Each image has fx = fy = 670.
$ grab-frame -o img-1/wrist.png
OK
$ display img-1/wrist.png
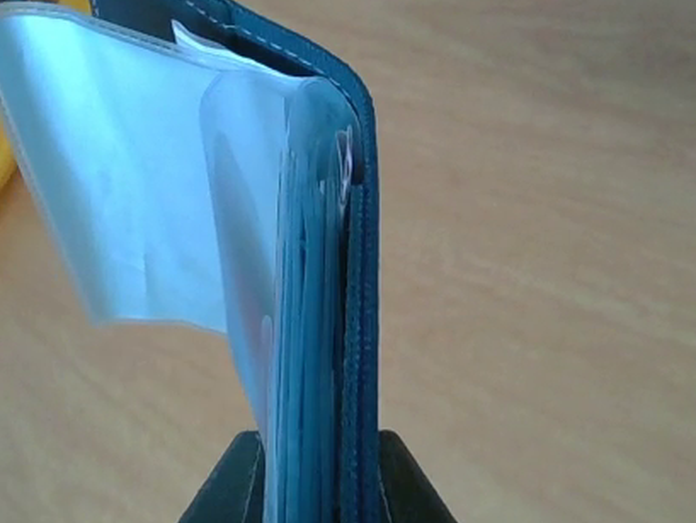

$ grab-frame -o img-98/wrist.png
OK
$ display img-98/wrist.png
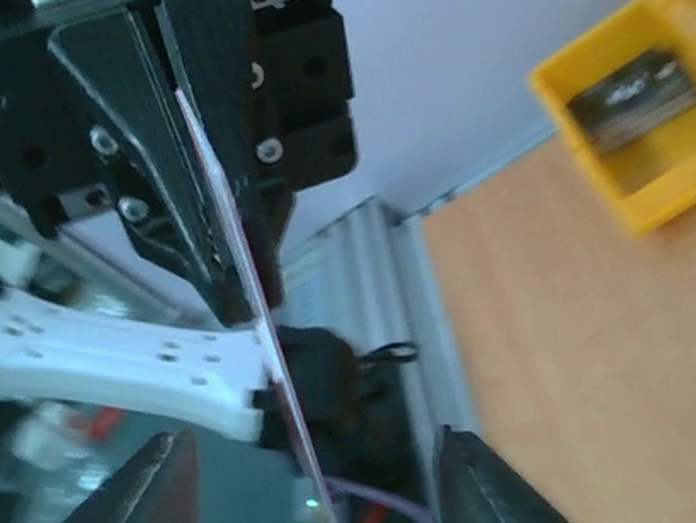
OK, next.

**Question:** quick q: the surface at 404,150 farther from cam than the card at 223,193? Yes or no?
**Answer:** yes

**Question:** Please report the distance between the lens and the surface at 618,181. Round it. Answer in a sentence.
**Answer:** Looking through the camera, the surface at 618,181 is about 56 cm away.

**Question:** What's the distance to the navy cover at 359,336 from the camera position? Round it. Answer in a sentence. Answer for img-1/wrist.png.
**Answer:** From the lens, the navy cover at 359,336 is about 7 cm away.

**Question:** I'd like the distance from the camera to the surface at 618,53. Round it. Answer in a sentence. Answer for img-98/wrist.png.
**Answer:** The distance between the lens and the surface at 618,53 is 58 cm.

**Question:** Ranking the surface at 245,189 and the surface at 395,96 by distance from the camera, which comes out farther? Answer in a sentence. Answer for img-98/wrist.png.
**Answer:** Of the surface at 245,189 and the surface at 395,96, the more remote from the camera is the surface at 395,96.

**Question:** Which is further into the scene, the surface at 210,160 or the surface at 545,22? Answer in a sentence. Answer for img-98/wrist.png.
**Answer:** As for the surface at 210,160 and the surface at 545,22, the farther away is the surface at 545,22.

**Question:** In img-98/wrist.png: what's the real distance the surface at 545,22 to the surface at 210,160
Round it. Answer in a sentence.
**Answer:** The surface at 210,160 lies at a distance from the surface at 545,22 of about 59 cm.

